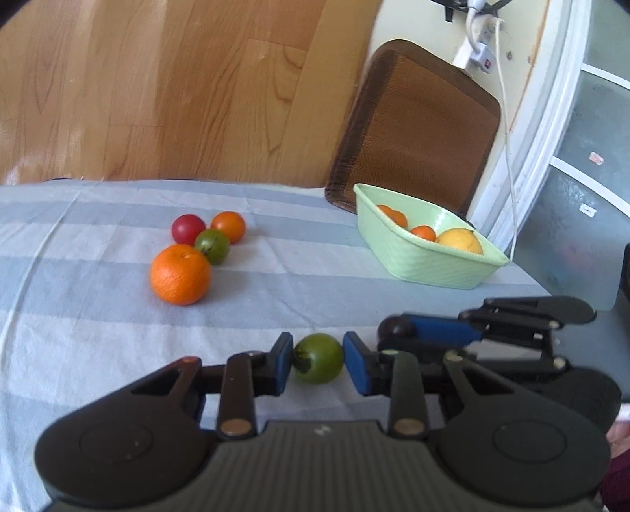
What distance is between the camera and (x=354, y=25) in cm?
32.4

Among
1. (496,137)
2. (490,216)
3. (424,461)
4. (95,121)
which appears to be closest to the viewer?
(424,461)

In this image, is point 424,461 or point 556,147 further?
point 556,147

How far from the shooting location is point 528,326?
0.489 ft

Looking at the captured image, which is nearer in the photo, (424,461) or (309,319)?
(424,461)

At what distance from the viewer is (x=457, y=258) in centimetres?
26.8

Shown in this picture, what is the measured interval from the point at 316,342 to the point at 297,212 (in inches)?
9.97

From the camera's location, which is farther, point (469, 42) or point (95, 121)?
point (469, 42)

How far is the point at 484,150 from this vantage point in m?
0.547

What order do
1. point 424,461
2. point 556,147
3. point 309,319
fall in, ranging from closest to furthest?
point 424,461
point 309,319
point 556,147

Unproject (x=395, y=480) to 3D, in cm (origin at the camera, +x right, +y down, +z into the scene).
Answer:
(1.4, 3.8, 4.3)

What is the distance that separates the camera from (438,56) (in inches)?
15.24

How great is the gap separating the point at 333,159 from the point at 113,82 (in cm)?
36.6

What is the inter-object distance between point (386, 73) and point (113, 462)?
495 mm

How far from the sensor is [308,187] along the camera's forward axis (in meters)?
0.477

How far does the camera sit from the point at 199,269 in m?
0.171

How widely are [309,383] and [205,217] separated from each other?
8.40 inches

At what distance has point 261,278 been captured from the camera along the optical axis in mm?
225

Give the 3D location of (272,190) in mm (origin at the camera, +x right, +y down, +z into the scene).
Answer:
(-76, -122, 434)

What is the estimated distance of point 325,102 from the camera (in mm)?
394

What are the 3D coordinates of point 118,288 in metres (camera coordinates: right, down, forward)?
(-0.139, 0.012, 0.165)

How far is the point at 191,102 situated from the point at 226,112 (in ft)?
0.173

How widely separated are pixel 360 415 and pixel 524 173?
0.704 meters
